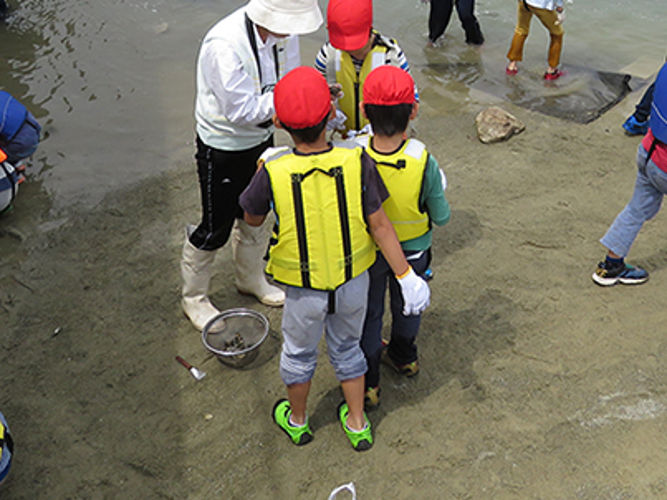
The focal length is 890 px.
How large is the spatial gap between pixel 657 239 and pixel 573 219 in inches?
22.5

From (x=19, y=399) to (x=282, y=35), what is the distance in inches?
86.6

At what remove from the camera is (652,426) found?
12.9 feet

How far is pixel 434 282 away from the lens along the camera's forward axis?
16.9 feet

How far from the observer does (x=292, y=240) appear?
138 inches

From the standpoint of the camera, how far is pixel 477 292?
5.01m

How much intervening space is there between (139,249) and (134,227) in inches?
10.9

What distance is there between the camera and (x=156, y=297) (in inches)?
207

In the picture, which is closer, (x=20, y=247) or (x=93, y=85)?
(x=20, y=247)

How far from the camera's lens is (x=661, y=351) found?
4.37m

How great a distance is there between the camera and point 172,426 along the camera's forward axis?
435cm

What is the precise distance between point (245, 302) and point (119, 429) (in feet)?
3.64

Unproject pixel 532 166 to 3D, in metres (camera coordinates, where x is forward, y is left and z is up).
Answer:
(6.45, -1.48, 0.62)

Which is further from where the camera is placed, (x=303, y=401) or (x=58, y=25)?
(x=58, y=25)

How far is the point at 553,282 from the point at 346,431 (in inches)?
65.7

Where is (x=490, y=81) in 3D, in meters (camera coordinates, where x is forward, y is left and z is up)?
(7.88, -1.43, 1.53)

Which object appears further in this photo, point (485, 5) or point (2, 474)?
point (485, 5)

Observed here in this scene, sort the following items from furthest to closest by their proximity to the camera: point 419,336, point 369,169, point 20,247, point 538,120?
1. point 538,120
2. point 20,247
3. point 419,336
4. point 369,169

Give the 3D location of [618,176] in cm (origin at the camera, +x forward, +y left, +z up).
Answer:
(629, -209, 54)

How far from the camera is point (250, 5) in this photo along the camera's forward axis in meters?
4.04

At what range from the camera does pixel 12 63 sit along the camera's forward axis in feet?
26.3

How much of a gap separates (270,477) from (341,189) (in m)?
1.38

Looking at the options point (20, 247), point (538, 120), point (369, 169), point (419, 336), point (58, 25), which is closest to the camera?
point (369, 169)
